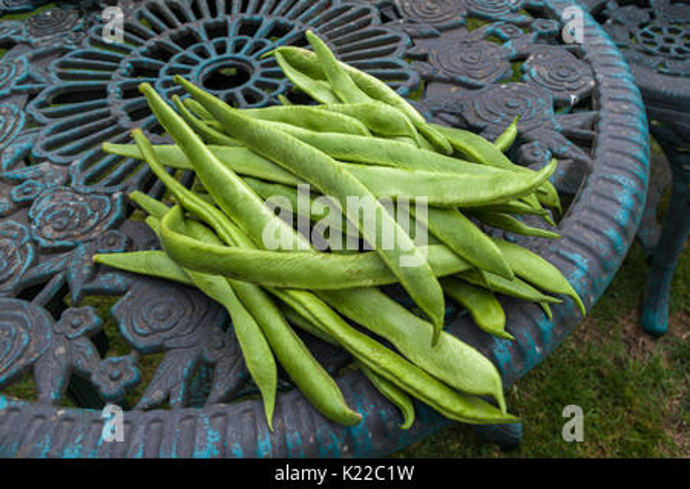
Which one's further back, the curved bean pod at [296, 264] or the point at [600, 267]?
Options: the curved bean pod at [296, 264] | the point at [600, 267]
Answer: the point at [600, 267]
Let me know how far beyond the point at [252, 353] the point at [78, 259] sits along the viewing direction.
Options: 0.057 meters | 0.035 meters | 0.090 meters
Answer: 0.090 meters
Looking at this photo, what's the depth of the long green bean at [338, 190]?
Options: 0.320 meters | 0.772 meters | 0.497 meters | 0.206 meters
Answer: 0.497 meters
The pile of green beans at [333, 275] is how far from the camera?
Options: 0.114 meters | 0.233 meters | 0.477 meters
Answer: 0.477 meters
